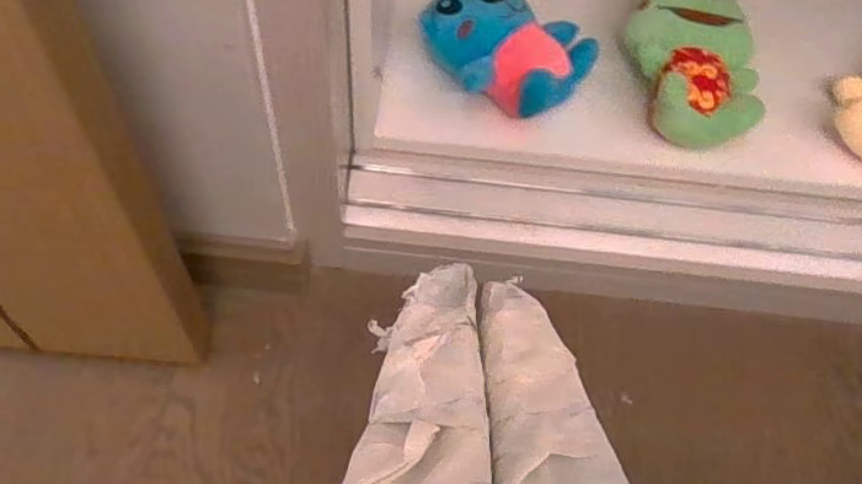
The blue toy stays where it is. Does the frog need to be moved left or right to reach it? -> left
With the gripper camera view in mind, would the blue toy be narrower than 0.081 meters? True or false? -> False.
